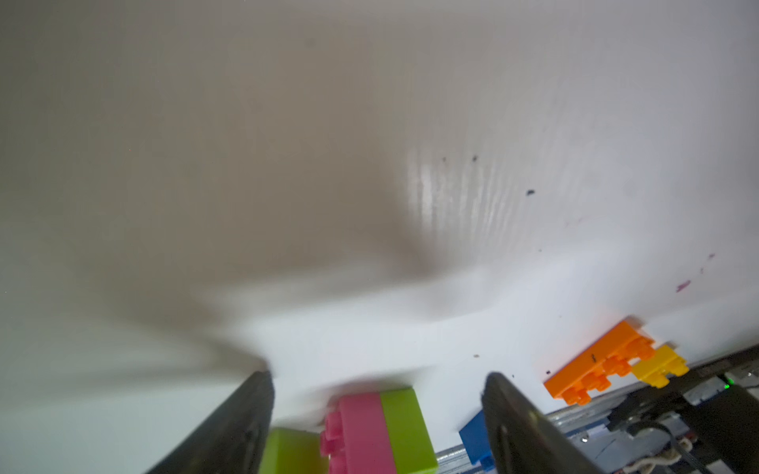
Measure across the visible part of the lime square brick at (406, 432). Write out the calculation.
Actual size ≈ 1.8 cm
Edges: (389, 437), (426, 428)
Size in the image = √((426 - 389)² + (437 - 428)²) = 38 px
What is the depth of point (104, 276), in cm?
6.2
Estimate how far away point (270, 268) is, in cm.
7.3
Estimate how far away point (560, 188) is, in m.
0.079
